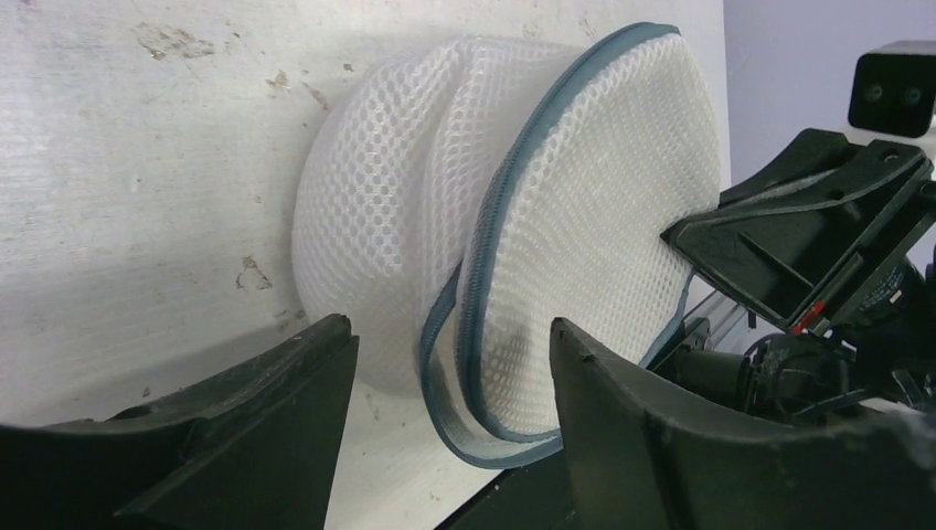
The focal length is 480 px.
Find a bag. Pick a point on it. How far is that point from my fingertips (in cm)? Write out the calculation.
Where the fingertips would meet: pixel (448, 325), depth ≈ 14.9 cm
Bag: pixel (514, 155), depth ≈ 12.4 cm
Forward = object depth - fingertip depth = 12.4 - 14.9 = -2.5 cm
Right of the fingertips ≈ 1.8 cm
Down from the fingertips ≈ -4.7 cm
Straight-line distance = √(forward² + right² + down²) = √((-2.5)² + 1.8² + (-4.7)²) = 5.6 cm
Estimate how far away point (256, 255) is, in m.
0.173
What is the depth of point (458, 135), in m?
0.138
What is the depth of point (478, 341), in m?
0.134
